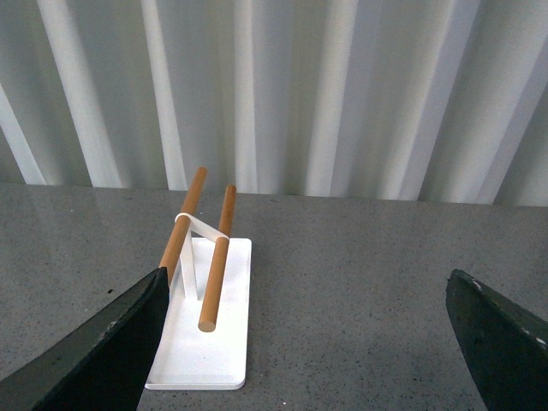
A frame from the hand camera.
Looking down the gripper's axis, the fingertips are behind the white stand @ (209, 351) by 17.6 centimeters.
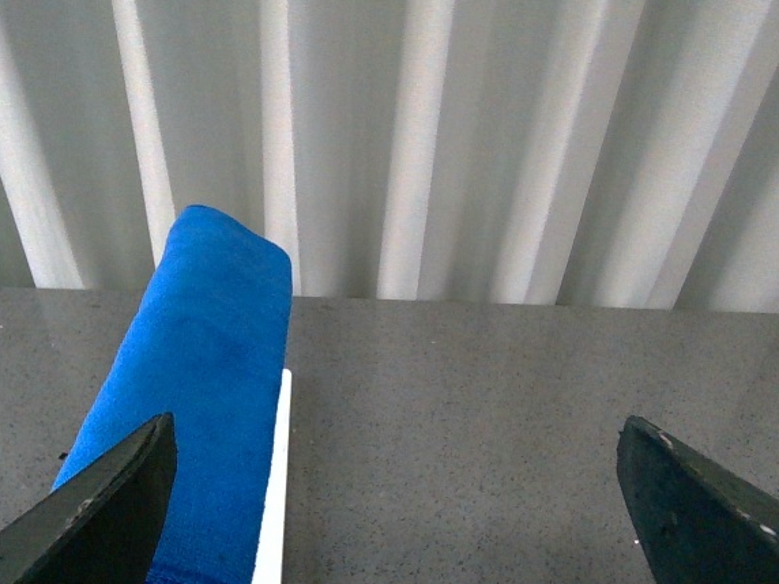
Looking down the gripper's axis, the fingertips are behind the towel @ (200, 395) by 14.9 centimeters.
